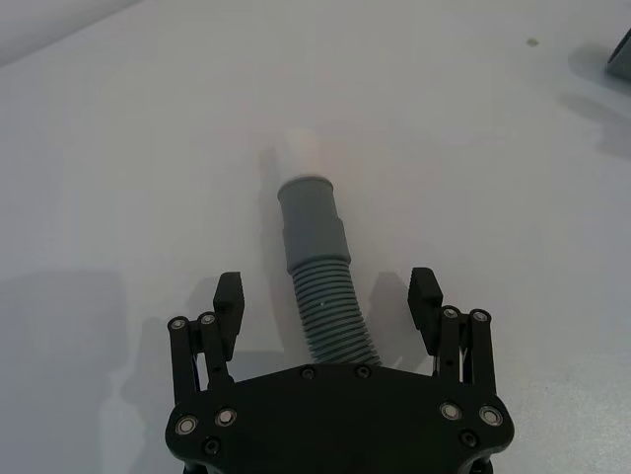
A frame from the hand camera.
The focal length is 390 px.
From where the picture was taken, the surface at (x=268, y=427) is about 10cm away.
Of the surface at (x=337, y=294) and the surface at (x=550, y=168), the one sitting further away is the surface at (x=550, y=168).
As for the surface at (x=608, y=272) and the surface at (x=16, y=52), the farther away is the surface at (x=16, y=52).
Along the camera's viewing axis, the surface at (x=340, y=197) is 21cm out.
The photo places the surface at (x=233, y=452) at a depth of 9cm.
distance from the surface at (x=337, y=294) to the surface at (x=550, y=168) is roughly 14cm
